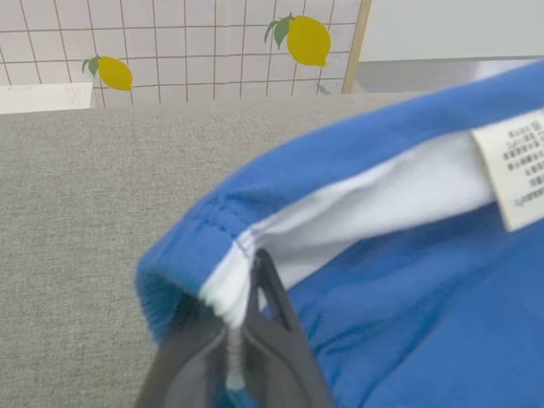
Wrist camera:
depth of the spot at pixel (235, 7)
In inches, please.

I'd estimate 30.6 inches.

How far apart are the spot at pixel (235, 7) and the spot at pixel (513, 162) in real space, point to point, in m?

Estimated: 0.720 metres.

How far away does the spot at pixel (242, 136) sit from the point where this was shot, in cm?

29.2 centimetres or so.

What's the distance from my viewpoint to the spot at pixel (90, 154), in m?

The camera is 0.263 metres from the spot at pixel (90, 154).

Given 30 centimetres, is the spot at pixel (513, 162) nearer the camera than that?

yes

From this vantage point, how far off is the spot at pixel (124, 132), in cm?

I'd say 28.7 centimetres.

